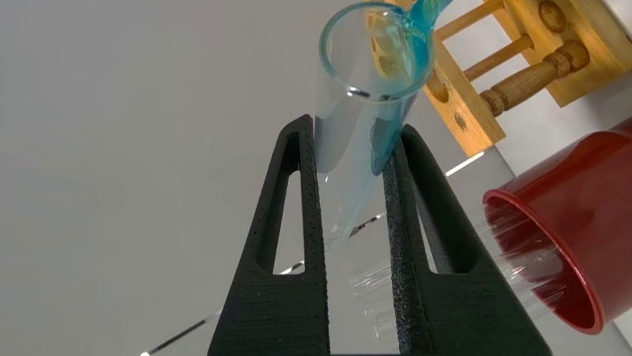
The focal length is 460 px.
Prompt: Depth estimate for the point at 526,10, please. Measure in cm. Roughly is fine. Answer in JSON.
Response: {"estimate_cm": 25}

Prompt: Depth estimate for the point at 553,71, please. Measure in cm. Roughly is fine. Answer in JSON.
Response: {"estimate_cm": 23}

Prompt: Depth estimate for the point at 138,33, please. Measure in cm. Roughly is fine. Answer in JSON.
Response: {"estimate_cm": 46}

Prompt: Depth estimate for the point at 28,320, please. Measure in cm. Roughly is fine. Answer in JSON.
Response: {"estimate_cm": 43}

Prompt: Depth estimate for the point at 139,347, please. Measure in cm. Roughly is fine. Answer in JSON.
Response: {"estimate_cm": 43}

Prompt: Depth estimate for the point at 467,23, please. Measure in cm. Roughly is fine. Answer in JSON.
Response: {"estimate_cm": 27}

